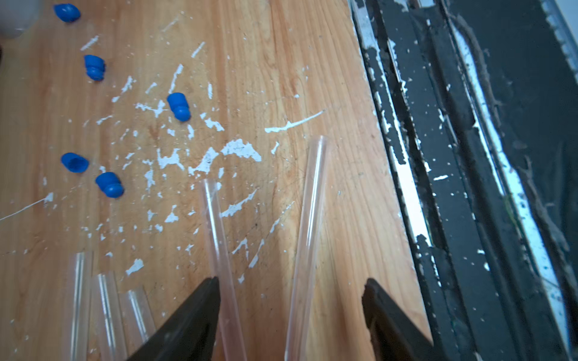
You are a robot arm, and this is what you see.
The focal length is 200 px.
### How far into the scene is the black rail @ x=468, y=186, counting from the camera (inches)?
5.2 in

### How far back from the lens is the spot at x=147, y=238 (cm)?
18.3 cm

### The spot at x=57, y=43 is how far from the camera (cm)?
25.8 cm

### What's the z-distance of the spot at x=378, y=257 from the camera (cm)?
13.8 cm

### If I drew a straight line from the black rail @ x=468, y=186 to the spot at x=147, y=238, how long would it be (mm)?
256 mm

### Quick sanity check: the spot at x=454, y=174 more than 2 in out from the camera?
yes

